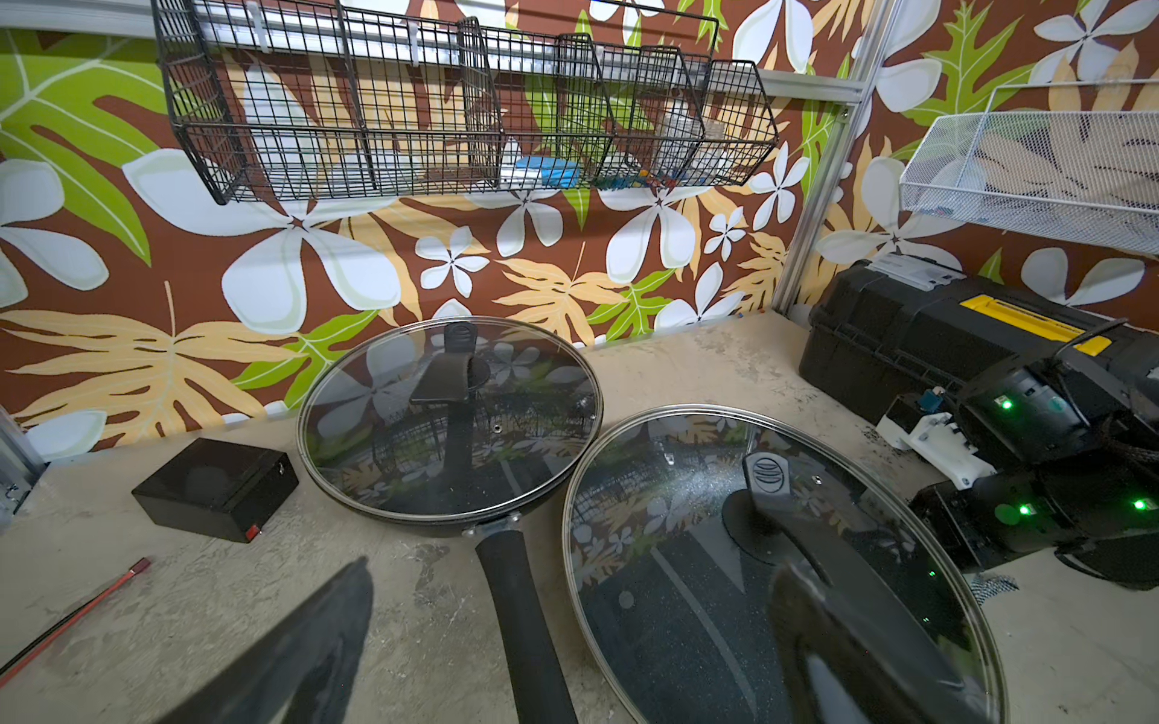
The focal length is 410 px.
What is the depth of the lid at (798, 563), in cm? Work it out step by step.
Physical size: about 30.9 cm
Endpoints: (565, 567), (950, 561)
Size in pixels = sqrt((950 - 565)^2 + (567 - 561)^2) = 385 px
Distance = focal length * physical size / size in pixels = 410 * 30.9 / 385 = 32.9 cm
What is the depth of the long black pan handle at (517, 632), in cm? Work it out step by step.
Physical size: about 2.7 cm
Endpoints: (502, 637), (546, 624)
Size in pixels = sqrt((546 - 502)^2 + (637 - 624)^2) = 46 px
Distance = focal length * physical size / size in pixels = 410 * 2.7 / 46 = 24.1 cm
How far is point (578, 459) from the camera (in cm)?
37.3
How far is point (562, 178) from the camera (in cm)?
42.2
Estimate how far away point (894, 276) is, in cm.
55.5
